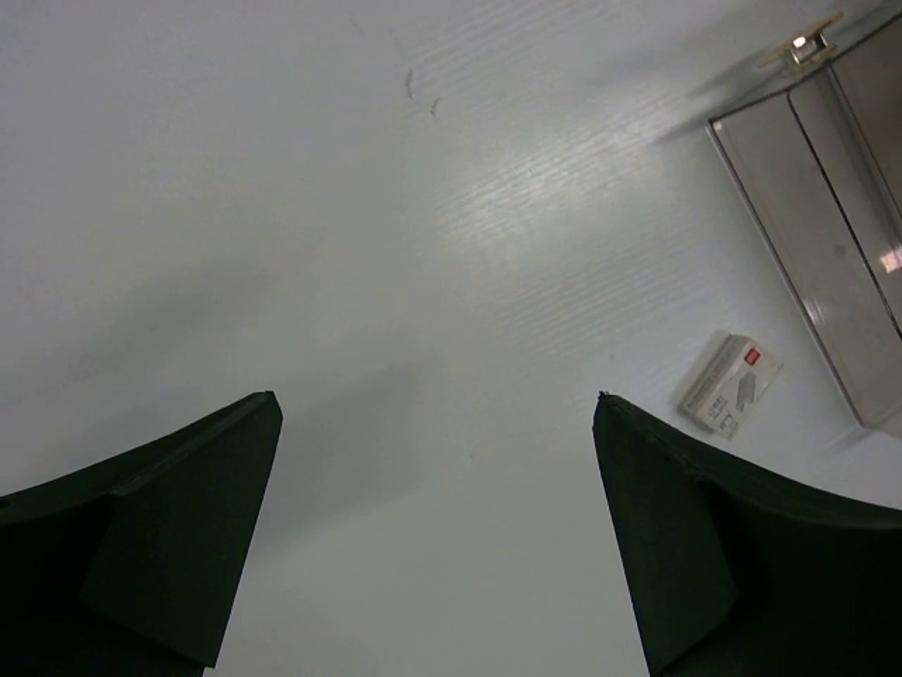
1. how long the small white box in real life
5.5 centimeters
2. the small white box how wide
3.4 centimeters
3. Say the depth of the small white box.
31.8 centimeters
